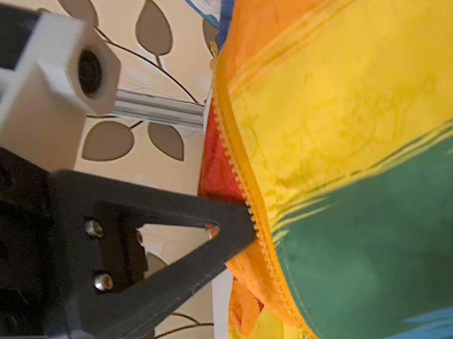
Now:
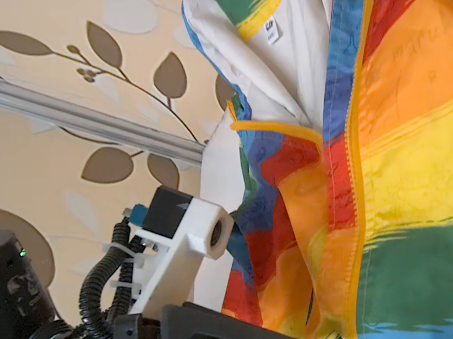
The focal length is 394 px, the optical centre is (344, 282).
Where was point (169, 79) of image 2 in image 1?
[152, 33]
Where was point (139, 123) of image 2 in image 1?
[132, 90]
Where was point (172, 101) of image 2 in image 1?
[161, 60]
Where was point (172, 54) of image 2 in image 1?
[149, 1]
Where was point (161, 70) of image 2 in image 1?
[142, 22]
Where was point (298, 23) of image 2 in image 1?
out of view
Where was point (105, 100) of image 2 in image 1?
hidden
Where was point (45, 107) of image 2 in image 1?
hidden
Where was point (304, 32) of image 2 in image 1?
out of view
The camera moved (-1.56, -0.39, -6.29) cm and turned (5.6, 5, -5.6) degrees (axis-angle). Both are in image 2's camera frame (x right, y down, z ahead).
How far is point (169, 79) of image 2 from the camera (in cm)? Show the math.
In image 1: (152, 33)
Lens distortion: small, but non-square pixels can throw off triangulation
Estimated depth ~ 69.1 cm
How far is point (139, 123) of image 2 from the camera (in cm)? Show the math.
In image 1: (132, 90)
Lens distortion: small, but non-square pixels can throw off triangulation
Estimated depth ~ 79.4 cm
